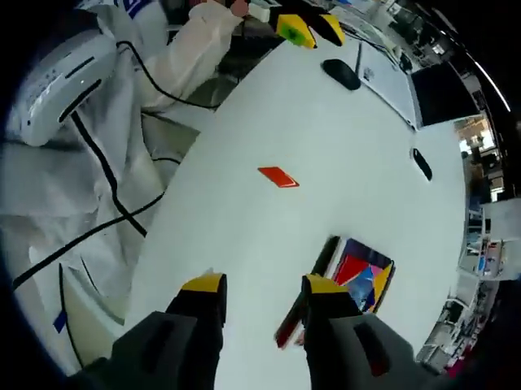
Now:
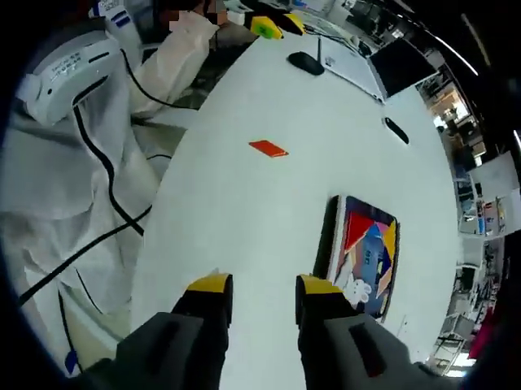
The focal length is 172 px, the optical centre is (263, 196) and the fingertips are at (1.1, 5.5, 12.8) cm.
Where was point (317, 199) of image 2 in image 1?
[316, 237]
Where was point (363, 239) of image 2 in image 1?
[352, 280]
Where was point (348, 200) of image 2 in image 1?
[348, 243]
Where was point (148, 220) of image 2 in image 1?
[151, 224]
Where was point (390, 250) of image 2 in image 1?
[377, 291]
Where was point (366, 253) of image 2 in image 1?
[352, 293]
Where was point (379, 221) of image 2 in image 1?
[374, 264]
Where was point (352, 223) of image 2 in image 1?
[346, 265]
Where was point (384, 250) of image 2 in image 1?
[371, 291]
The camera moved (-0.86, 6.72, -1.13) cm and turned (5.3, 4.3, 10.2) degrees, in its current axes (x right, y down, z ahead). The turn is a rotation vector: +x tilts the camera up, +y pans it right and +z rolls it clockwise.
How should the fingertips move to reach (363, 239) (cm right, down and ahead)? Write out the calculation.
Same point in image 1: (352, 280)
Lens distortion: too large to triangulate
Depth ≈ 23.6 cm
Right of the camera ≈ 16.0 cm
Down from the camera ≈ 6.9 cm
Offset = (right, down, depth) - fingertips = (16.0, 6.9, 23.6) - (1.1, 5.5, 12.8) = (14.9, 1.4, 10.8) cm
Between the fingers? no
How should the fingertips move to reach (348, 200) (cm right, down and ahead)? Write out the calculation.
Same point in image 1: (348, 243)
Lens distortion: too large to triangulate
Depth ≈ 24.8 cm
Right of the camera ≈ 13.3 cm
Down from the camera ≈ 0.6 cm
Offset = (right, down, depth) - fingertips = (13.3, 0.6, 24.8) - (1.1, 5.5, 12.8) = (12.2, -4.9, 12.0) cm
Between the fingers? no
